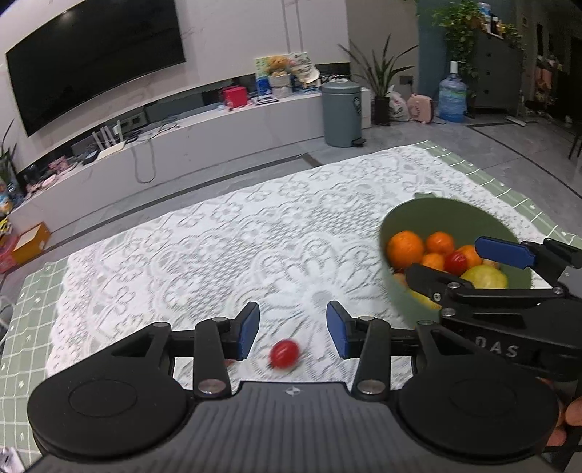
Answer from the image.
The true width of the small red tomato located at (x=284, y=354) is 3.4 centimeters.
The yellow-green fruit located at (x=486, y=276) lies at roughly 25.2 centimeters from the camera.
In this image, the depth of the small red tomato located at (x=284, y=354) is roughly 26.3 centimeters.
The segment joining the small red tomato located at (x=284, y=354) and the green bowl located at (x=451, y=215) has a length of 28.8 centimeters.
